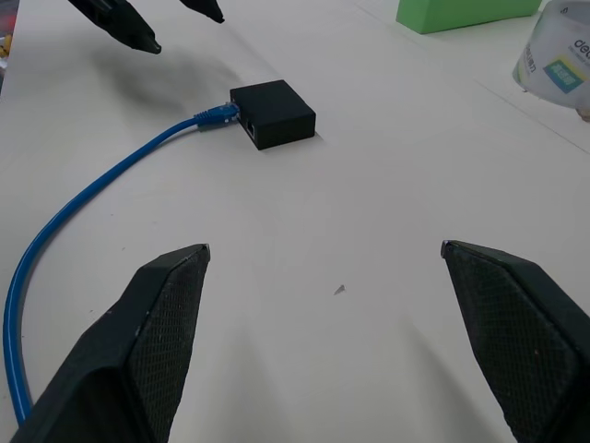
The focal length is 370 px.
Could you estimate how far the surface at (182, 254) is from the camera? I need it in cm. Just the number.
9.0

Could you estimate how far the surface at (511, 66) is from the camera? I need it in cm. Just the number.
38.2

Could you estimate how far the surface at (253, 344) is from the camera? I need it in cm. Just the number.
15.5

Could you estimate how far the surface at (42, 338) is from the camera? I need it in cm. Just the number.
15.9

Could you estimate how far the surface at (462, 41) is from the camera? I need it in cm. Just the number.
42.2

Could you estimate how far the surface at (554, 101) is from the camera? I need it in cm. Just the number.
32.8

